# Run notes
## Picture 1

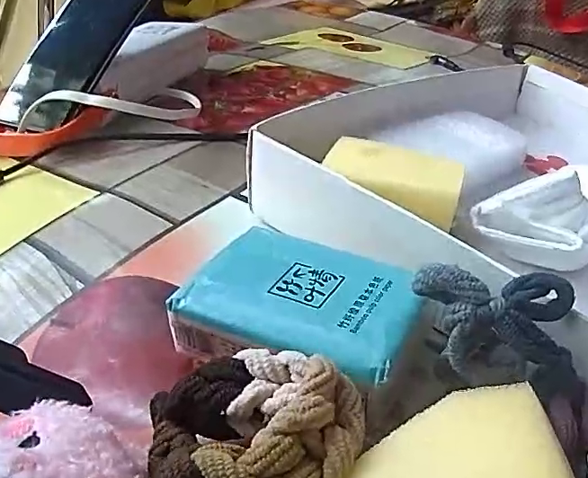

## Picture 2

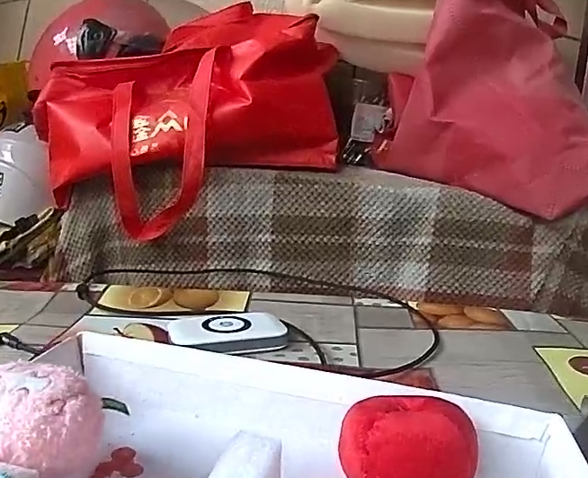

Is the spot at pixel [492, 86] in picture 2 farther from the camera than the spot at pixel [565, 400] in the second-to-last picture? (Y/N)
Y
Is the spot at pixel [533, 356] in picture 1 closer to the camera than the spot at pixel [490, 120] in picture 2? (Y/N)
Y
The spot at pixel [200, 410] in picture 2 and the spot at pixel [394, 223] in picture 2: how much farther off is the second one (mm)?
355
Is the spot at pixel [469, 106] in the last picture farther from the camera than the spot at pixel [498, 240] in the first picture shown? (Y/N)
Y
